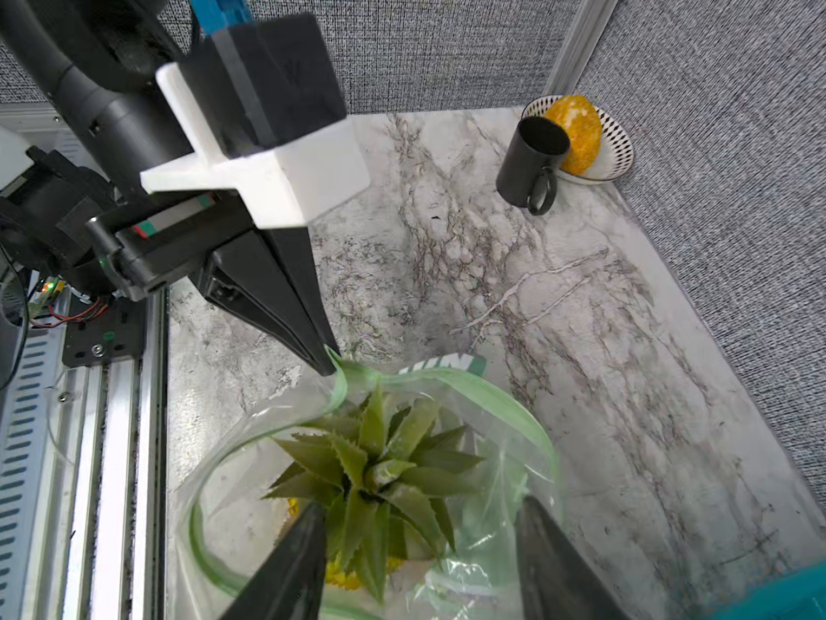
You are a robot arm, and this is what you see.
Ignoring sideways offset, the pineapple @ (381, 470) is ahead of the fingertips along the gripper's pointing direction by 5.9 centimetres.
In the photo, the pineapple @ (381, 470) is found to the left of the gripper.
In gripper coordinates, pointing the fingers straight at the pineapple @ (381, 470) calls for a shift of 2.1 centimetres left and 4.8 centimetres down.
